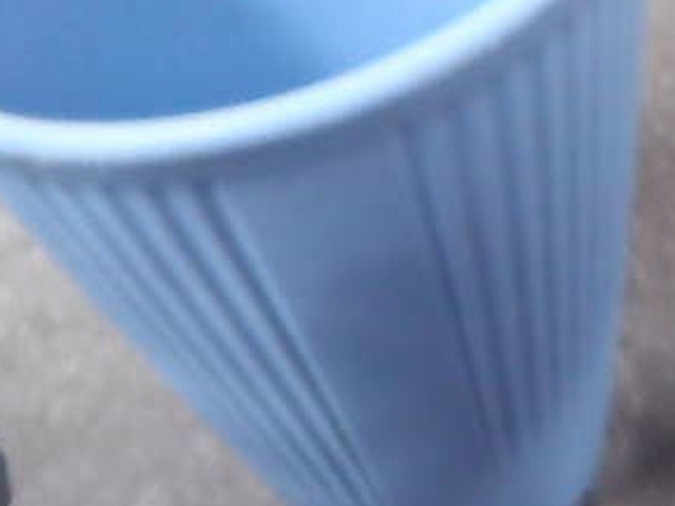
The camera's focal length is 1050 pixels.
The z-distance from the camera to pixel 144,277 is 0.10m.
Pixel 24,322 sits 0.23m from the camera.
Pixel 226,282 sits 0.10m from the camera.
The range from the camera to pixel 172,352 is 0.11m.
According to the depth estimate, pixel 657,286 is 0.19m from the camera.
